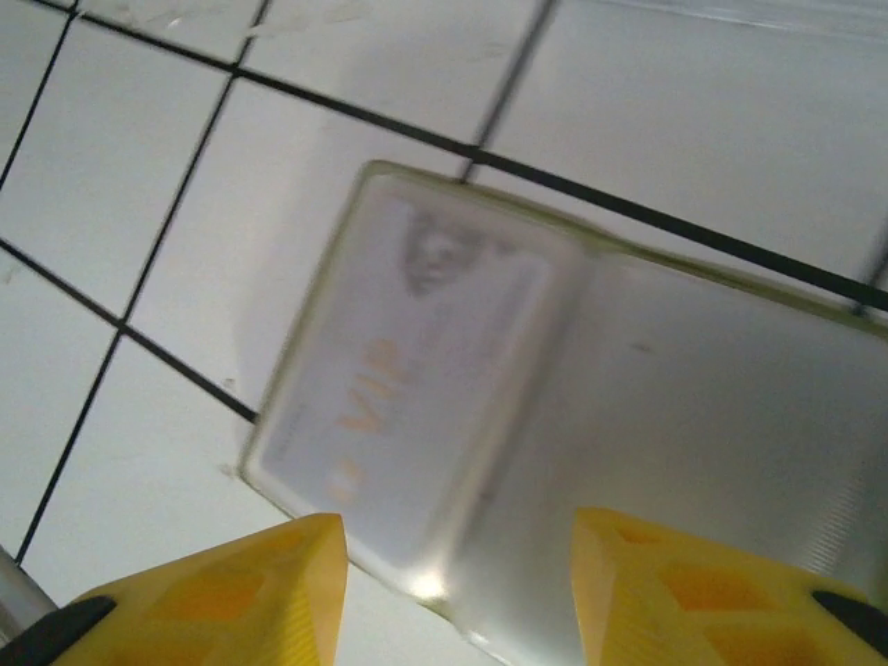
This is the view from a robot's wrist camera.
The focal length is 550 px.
Operator: If one arm comes in from the left edge of the photo and another from the right, which arm is farther from the card holder at x=694, y=403, left or right?
Robot: left
Operator: Which side of the card holder at x=694, y=403 would you tap to send it toward the middle of the picture, right or left?
Robot: right
